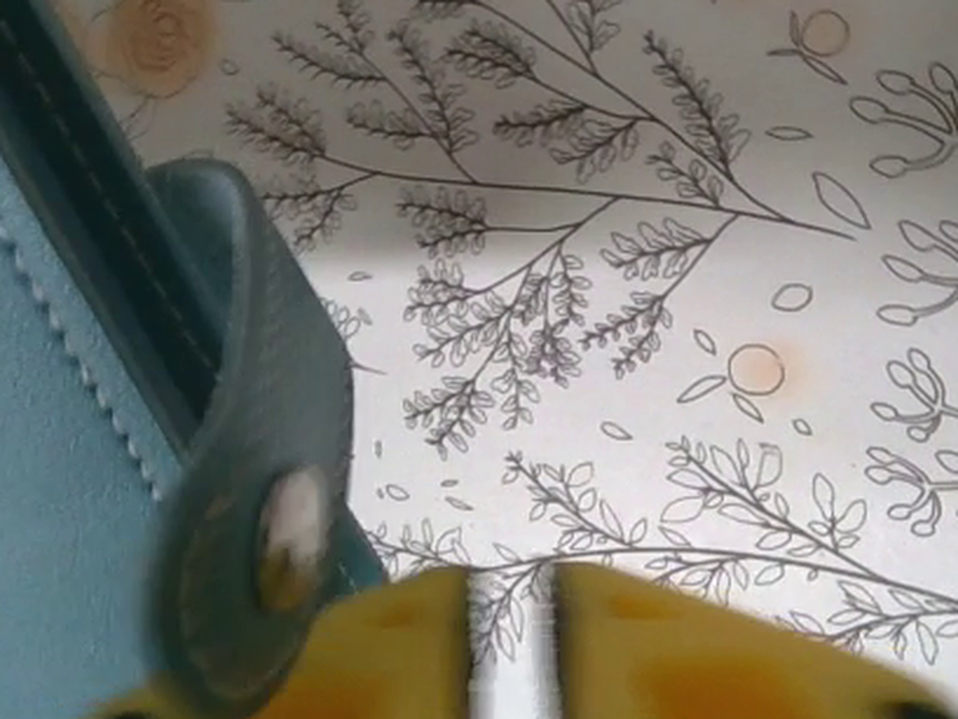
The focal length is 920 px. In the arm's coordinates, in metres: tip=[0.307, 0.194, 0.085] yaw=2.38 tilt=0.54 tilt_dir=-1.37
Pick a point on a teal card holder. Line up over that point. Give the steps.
Teal card holder: at (85, 345)
Where the gripper would land: (691, 407)
Error right in the image ~ -0.025 m
Error up in the image ~ 0.031 m
Image right, in the arm's axes = (cos(yaw), sin(yaw)) = (cos(2.38), sin(2.38)) = (-0.724, 0.690)
Image up, in the arm's axes = (-sin(yaw), cos(yaw)) = (-0.690, -0.724)
Move = error right * image right + error up * image up = -0.025 * (-0.724, 0.690) + 0.031 * (-0.690, -0.724) = (-0.003, -0.040) m
Goal = tip + move = (0.307, 0.194) + (-0.003, -0.040) = (0.304, 0.154) m
Distance to move = sqrt((-0.003)**2 + (-0.040)**2) = 0.040 m
Lined up before the move (within 0.02 m)? 0.040 >= 0.02, so no
